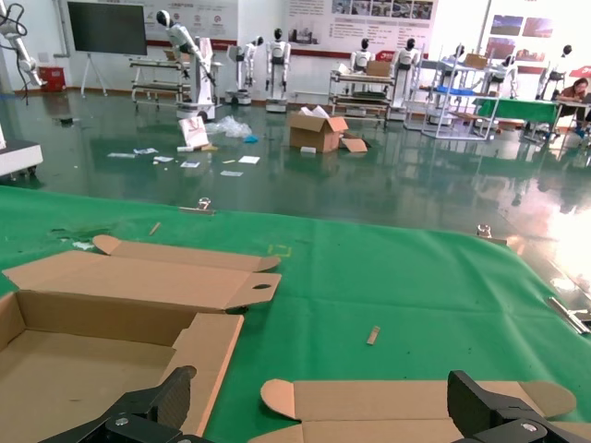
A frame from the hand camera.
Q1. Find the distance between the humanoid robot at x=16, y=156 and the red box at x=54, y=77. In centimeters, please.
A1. Roughly 409.0 centimeters in a straight line.

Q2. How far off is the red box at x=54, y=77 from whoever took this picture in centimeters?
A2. The red box at x=54, y=77 sits about 575.2 centimeters away.

